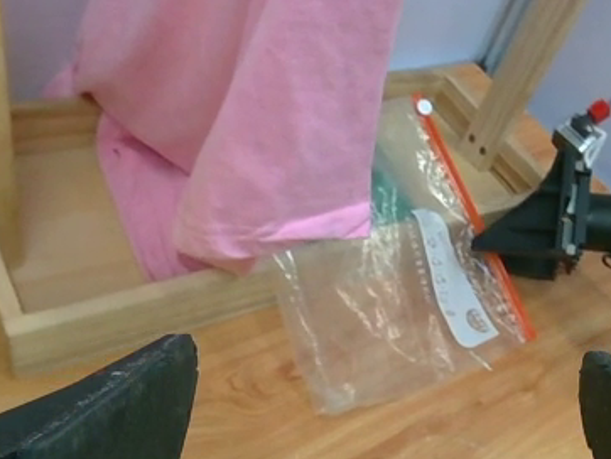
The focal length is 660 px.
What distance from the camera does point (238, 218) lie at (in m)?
0.34

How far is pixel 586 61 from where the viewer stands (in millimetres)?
894

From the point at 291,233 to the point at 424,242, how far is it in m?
0.27

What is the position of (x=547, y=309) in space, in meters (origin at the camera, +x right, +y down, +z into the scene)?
(0.249, 0.082, 0.652)

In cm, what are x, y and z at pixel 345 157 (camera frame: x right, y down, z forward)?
(2.1, -3.6, 33.6)

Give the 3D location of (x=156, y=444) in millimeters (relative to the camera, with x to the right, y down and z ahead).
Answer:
(-28, 41, 127)

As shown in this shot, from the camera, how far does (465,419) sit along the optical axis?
536mm

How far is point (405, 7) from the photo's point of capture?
0.86 meters

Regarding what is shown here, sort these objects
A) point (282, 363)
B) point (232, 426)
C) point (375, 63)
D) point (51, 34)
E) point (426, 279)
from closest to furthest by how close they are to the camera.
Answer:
point (375, 63) < point (232, 426) < point (282, 363) < point (426, 279) < point (51, 34)

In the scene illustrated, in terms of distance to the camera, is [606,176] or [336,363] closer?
[336,363]

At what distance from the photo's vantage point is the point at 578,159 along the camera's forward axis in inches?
23.09

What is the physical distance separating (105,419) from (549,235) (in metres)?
0.54

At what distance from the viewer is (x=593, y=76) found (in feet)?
2.92

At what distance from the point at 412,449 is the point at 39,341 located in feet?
0.93

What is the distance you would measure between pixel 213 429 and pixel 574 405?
1.070ft

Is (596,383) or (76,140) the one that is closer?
(596,383)

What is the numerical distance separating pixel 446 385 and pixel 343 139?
308mm

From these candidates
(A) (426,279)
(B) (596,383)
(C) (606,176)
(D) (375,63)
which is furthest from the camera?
(C) (606,176)

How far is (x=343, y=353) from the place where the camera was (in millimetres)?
546

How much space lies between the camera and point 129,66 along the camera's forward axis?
55.3cm

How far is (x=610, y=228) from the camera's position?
1.886ft

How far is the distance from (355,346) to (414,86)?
393 mm

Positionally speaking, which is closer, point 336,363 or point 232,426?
point 232,426
